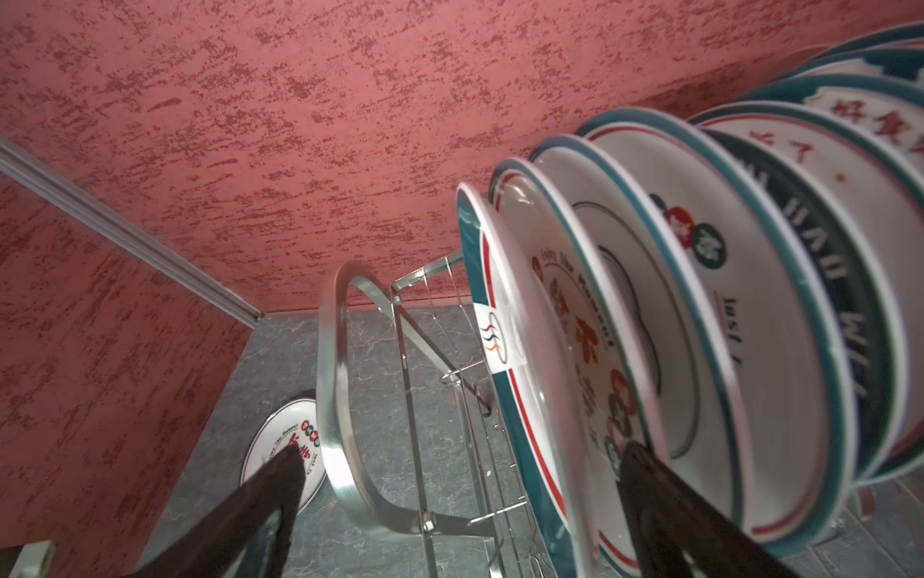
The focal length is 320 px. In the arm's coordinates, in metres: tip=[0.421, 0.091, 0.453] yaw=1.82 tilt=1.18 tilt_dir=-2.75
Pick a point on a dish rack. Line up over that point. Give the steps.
Dish rack: pixel (357, 498)
Going straight down, the gripper lands at: (535, 524)
Error right in the picture ≈ -0.065 m
Error up in the picture ≈ 0.002 m
Picture right, in the arm's axes = (cos(yaw), sin(yaw)) = (cos(1.82), sin(1.82)) = (-0.247, 0.969)
Picture up, in the arm's axes = (-sin(yaw), cos(yaw)) = (-0.969, -0.247)
Move = error right × picture right + error up × picture up = -0.065 × (-0.247, 0.969) + 0.002 × (-0.969, -0.247) = (0.014, -0.063) m
Target = tip + move = (0.421, 0.091) + (0.014, -0.063) = (0.435, 0.028) m
Length of the move = √(0.014² + (-0.063)²) = 0.065 m
Lined up before moving (within 0.02 m)? 0.065 ≥ 0.02, so no
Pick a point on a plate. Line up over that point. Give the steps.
Plate: pixel (752, 263)
Going straight down, the gripper lands at: (535, 524)
Error right in the picture ≈ 0.101 m
Error up in the picture ≈ 0.051 m
Picture right, in the arm's axes = (cos(yaw), sin(yaw)) = (cos(1.82), sin(1.82)) = (-0.247, 0.969)
Picture up, in the arm's axes = (-sin(yaw), cos(yaw)) = (-0.969, -0.247)
Move = error right × picture right + error up × picture up = 0.101 × (-0.247, 0.969) + 0.051 × (-0.969, -0.247) = (-0.074, 0.085) m
Target = tip + move = (0.421, 0.091) + (-0.074, 0.085) = (0.347, 0.176) m
Length of the move = √((-0.074)² + 0.085²) = 0.113 m
Lined up before moving (within 0.02 m)? 0.113 ≥ 0.02, so no
